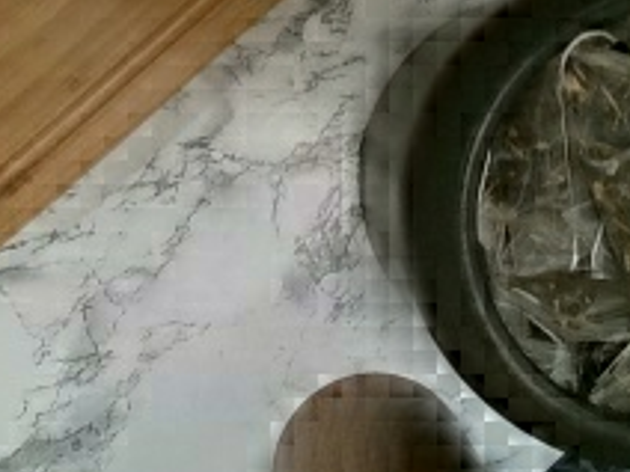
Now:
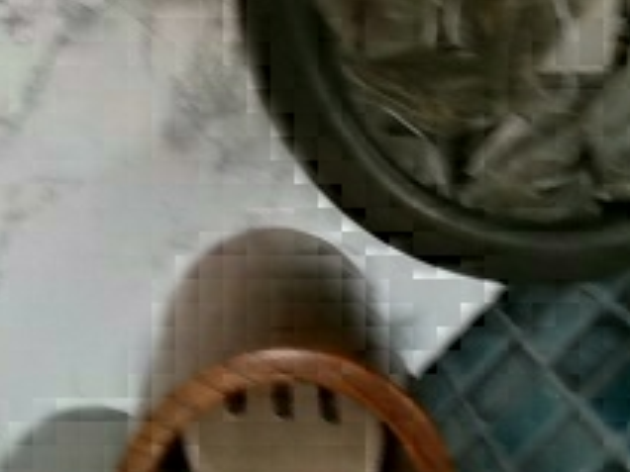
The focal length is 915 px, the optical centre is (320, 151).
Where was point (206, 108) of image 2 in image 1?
[323, 263]
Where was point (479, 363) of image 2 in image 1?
out of view
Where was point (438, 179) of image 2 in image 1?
[568, 376]
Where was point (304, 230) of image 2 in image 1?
[401, 373]
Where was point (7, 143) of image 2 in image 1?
[145, 290]
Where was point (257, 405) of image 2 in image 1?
out of view
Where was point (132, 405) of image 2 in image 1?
out of view
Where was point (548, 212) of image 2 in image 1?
out of view
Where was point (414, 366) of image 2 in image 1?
out of view
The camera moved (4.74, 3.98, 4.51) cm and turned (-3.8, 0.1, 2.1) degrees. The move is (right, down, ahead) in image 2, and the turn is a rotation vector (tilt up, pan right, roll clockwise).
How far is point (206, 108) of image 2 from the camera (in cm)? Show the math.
In image 1: (323, 263)
Lens distortion: small
Without the rotation = (323, 263) rotated by (3.8, -0.1, -2.1) degrees = (324, 202)
Disparity in x = 324 - 206 = 118 px
Pixels from centre = 324 - 320 = 4 px
Depth = (focal length * move right - pixels from centre * move ahead) / disparity = (915 * 4.74 - 4 * 4.51) / 118 = (4337.1 - 18.04) / 118 = 4319.06 / 118 = 36.6 cm
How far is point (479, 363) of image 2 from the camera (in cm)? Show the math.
In image 1: out of view, so can't triangulate
Depth by eye: about 37.2 cm
